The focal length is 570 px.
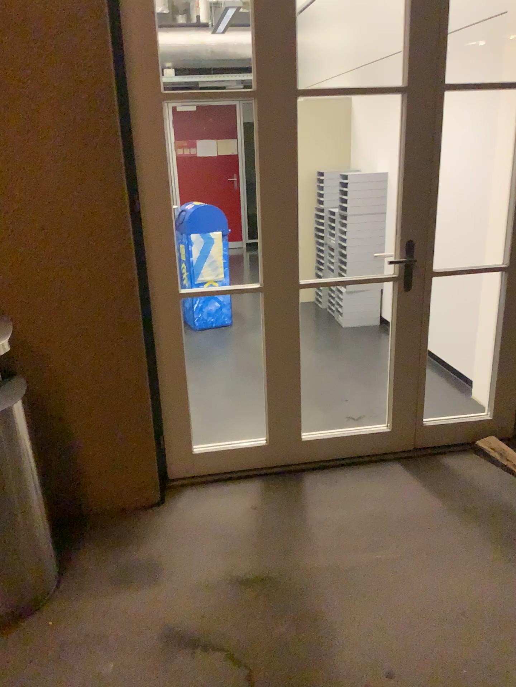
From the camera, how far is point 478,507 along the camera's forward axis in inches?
95.3

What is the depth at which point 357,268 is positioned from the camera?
4.73 meters

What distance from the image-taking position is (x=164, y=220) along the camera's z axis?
2.40m

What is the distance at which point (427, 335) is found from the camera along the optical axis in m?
3.78

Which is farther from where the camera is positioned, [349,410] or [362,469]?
[349,410]

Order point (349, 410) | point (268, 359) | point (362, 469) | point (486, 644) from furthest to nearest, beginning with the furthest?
point (349, 410), point (362, 469), point (268, 359), point (486, 644)

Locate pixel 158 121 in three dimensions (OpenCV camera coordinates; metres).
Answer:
(-0.39, -0.85, 2.26)

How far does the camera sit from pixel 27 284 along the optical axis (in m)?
2.18

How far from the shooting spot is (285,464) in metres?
2.78

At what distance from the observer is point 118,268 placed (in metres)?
2.25

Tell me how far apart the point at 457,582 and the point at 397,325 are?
113 cm

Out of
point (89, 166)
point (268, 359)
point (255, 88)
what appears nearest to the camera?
point (89, 166)

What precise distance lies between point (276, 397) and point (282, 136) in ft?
3.79

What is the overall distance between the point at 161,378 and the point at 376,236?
8.59 feet

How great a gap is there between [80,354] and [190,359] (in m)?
1.83

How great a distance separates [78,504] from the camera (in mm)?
2527

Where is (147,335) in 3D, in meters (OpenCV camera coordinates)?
(-0.48, 0.00, 2.51)

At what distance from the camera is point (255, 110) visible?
2.29 meters

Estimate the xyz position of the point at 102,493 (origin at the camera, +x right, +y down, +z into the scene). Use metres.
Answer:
(-0.68, 0.70, 2.52)

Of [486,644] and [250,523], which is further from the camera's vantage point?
[250,523]

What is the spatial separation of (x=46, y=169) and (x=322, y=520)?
1760 millimetres

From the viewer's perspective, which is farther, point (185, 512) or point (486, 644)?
point (185, 512)

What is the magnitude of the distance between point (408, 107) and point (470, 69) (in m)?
1.31
